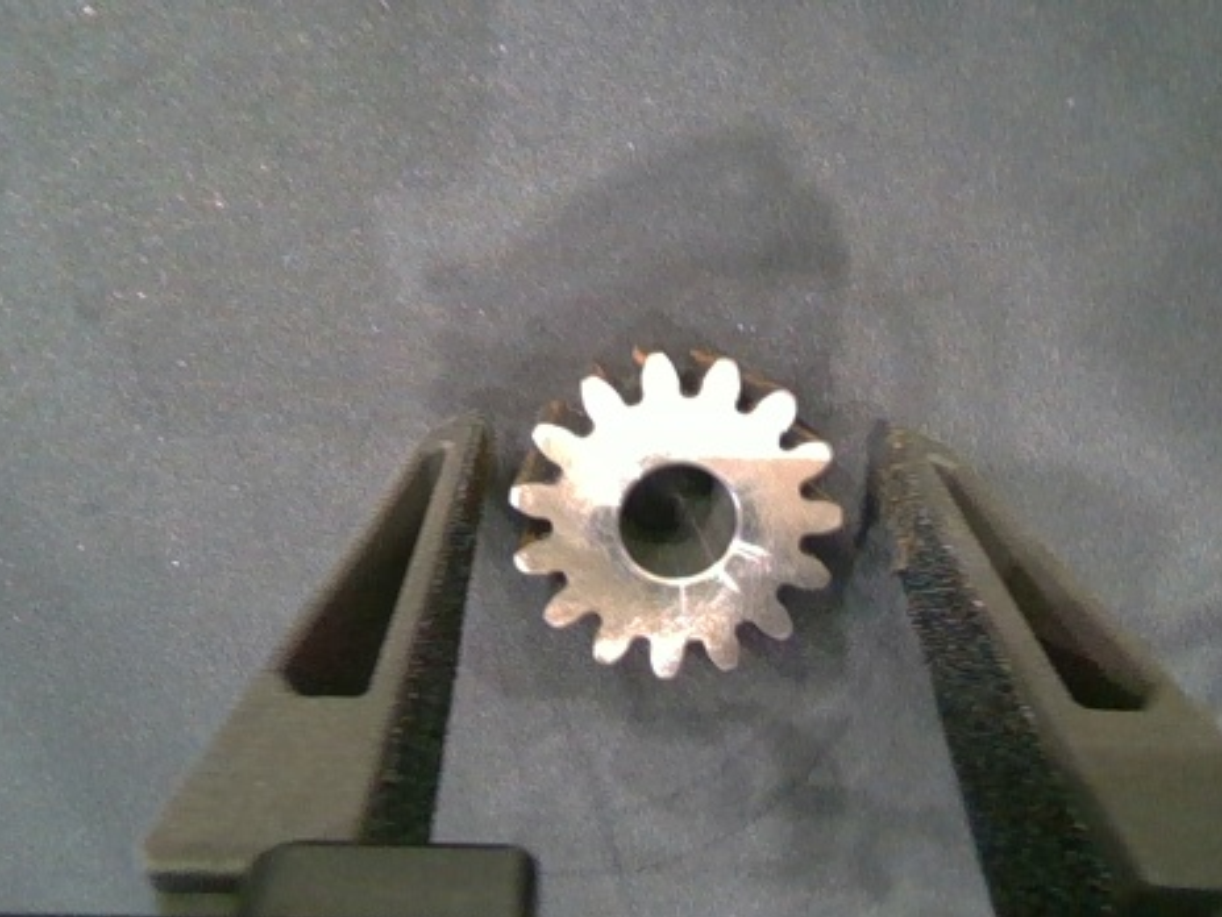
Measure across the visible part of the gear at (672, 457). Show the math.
Physical size ≈ 3.9 cm
Opposite edges: (664, 356), (688, 642)
Size in pixels = √((688 − 664)² + (642 − 356)²) = 287 px
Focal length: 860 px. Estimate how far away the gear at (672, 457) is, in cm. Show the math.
Depth = focal length × physical size ÷ size in pixels = 860 × 3.9 ÷ 287 = 11.7 cm
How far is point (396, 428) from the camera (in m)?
0.13
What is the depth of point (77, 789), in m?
0.14
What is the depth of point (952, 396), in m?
0.13
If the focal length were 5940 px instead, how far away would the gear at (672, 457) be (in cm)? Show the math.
Depth = focal length × physical size ÷ size in pixels = 5940 × 3.9 ÷ 287 = 80.7 cm
